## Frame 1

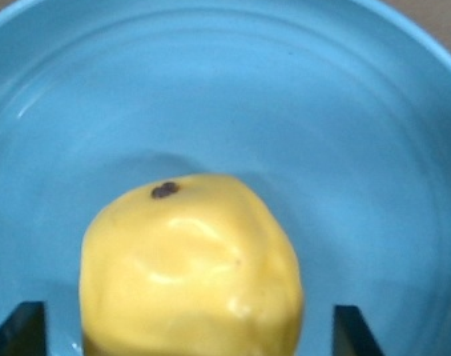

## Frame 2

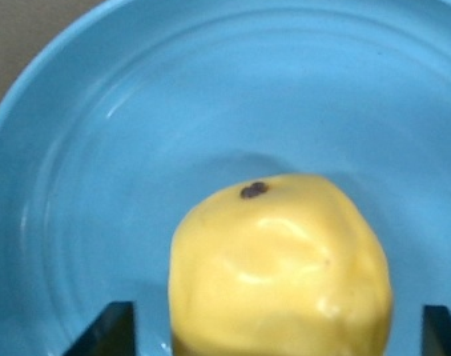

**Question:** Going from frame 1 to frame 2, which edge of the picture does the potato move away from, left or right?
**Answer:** left

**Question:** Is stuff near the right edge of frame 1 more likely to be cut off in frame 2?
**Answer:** yes

